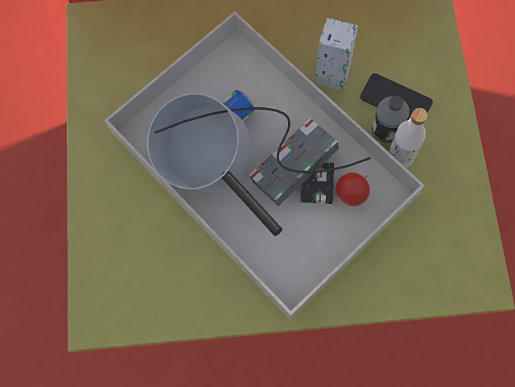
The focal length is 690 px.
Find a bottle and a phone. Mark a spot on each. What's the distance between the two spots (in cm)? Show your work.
Bottle: pixel (389, 118), depth ~ 149.5 cm
Phone: pixel (391, 88), depth ~ 163.2 cm
Offset in the image plane ~ 9.0 cm
Depth offset = 163.2 - 149.5 = 13.7 cm
Total distance = sqrt(offset in the image plane**2 + depth offset**2) = sqrt(9.0**2 + 13.7**2) = 16.4 cm
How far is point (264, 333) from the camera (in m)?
1.483
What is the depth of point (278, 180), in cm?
151.5
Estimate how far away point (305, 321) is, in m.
1.481
